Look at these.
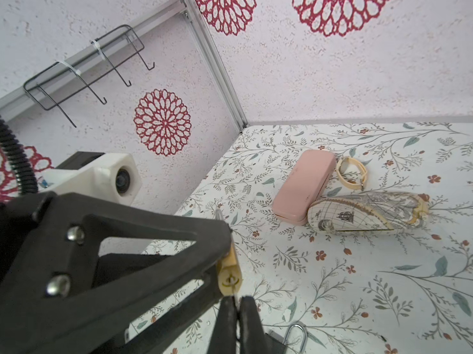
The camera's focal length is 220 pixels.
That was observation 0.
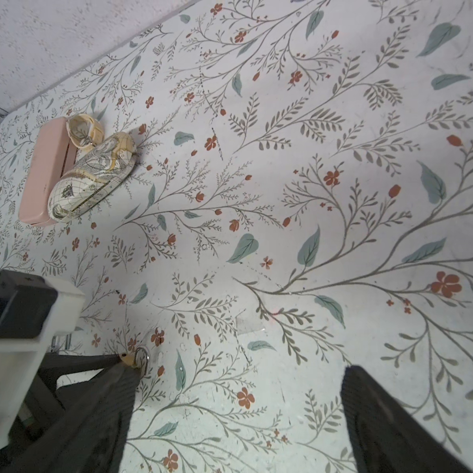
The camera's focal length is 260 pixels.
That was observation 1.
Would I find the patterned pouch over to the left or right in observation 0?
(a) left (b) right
(b)
